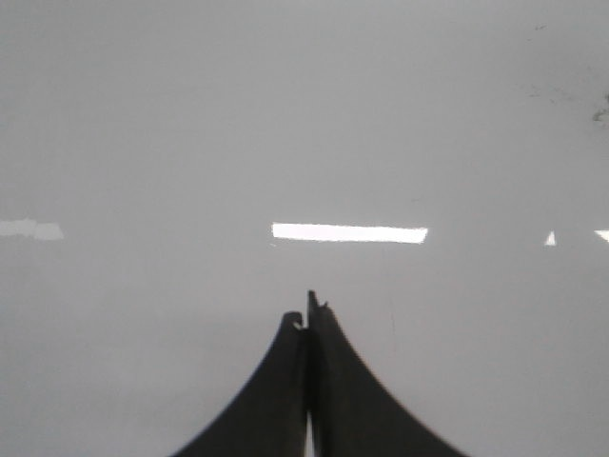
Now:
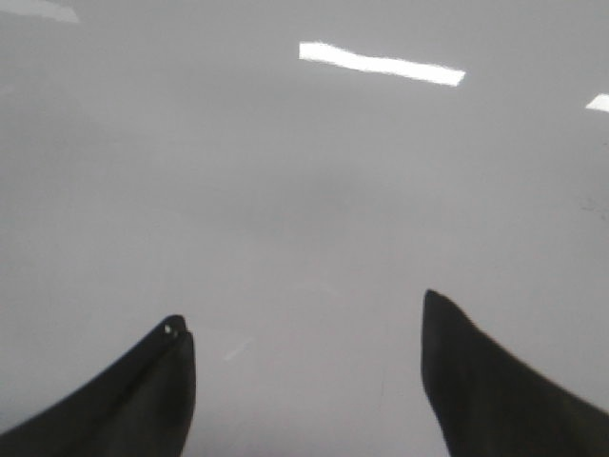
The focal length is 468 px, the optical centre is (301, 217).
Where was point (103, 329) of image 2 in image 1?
[77, 301]
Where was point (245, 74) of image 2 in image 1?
[210, 28]
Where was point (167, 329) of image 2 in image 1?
on the gripper
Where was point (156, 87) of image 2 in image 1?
[133, 49]
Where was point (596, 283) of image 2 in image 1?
[572, 162]
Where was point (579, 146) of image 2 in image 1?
[510, 43]
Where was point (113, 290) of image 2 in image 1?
[89, 252]
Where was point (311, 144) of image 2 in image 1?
[276, 76]
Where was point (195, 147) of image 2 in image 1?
[170, 95]
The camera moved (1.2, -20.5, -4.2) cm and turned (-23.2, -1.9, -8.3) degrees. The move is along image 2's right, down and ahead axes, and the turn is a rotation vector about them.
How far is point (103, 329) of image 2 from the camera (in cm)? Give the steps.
In image 1: (77, 301)
Lens distortion: small
With the camera's turn undone = (77, 301) rotated by (23.2, 1.9, 8.3) degrees = (95, 77)
Shift in y = 77 - 329 = -252 px
Pixels from centre = 77 - 217 = -140 px
Depth = (focal length × move down - pixels from centre × move ahead) / shift = (468 × (-20.5) - (-140) × (-4.2)) / (-252) = (-9594 - 588) / (-252) = -10182 / (-252) = 40.4 cm
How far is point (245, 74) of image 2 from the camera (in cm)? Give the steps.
In image 1: (210, 28)
Lens distortion: small
With the camera's turn undone = (210, 28) rotated by (23.2, 1.9, 8.3) degrees = (253, -267)
Shift in y = -267 - 74 = -341 px
Pixels from centre = -267 - 217 = -484 px
Depth = (focal length × move down - pixels from centre × move ahead) / shift = (468 × (-20.5) - (-484) × (-4.2)) / (-341) = (-9594 - 2032.8) / (-341) = -11626.8 / (-341) = 34.1 cm
